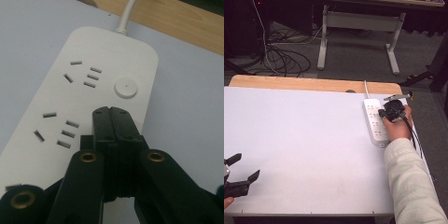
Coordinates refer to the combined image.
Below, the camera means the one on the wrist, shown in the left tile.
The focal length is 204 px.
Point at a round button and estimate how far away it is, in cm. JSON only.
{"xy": [124, 86], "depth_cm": 12.5}
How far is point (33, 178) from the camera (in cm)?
9.8
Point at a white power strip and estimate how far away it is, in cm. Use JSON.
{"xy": [76, 116], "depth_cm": 11.5}
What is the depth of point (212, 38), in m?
0.231
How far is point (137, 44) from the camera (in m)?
0.145
